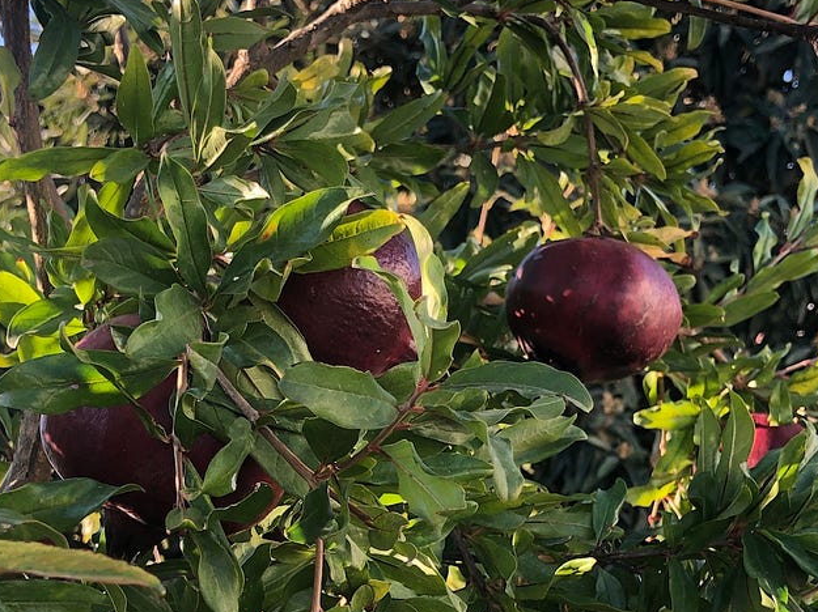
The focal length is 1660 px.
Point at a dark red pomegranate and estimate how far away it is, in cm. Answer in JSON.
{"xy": [142, 451], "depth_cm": 60.6}
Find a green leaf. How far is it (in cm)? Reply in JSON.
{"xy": [4, 562], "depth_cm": 41.8}
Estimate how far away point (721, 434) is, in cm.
77.2
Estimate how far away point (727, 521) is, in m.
0.744
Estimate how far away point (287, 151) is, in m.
0.618
